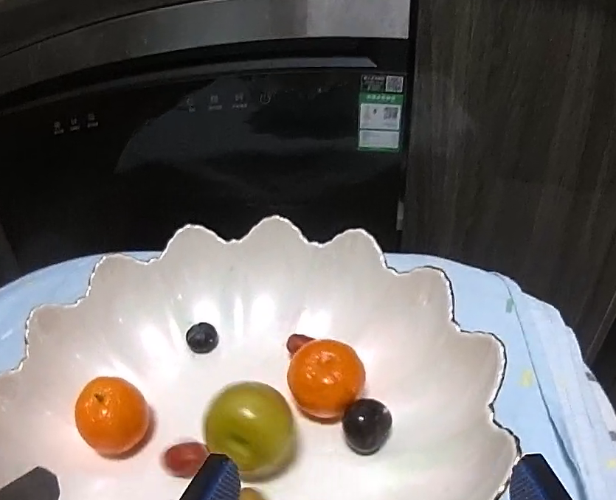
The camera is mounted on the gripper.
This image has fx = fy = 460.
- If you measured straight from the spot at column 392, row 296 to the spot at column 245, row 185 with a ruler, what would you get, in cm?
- About 30.2 centimeters apart.
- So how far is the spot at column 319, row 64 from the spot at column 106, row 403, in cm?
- approx 36.1 centimeters
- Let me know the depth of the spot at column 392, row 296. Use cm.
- Its depth is about 27.3 centimeters.
